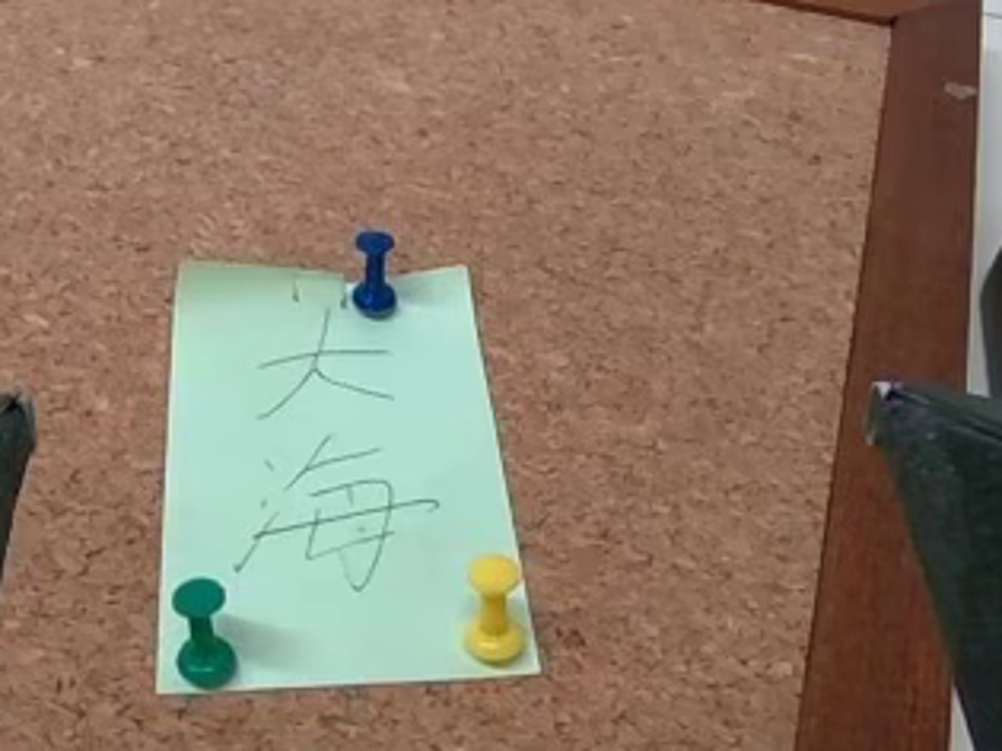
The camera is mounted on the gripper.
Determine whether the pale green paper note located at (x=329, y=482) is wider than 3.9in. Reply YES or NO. NO
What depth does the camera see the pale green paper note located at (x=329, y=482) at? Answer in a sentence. The pale green paper note located at (x=329, y=482) sits 18.2cm from the camera.
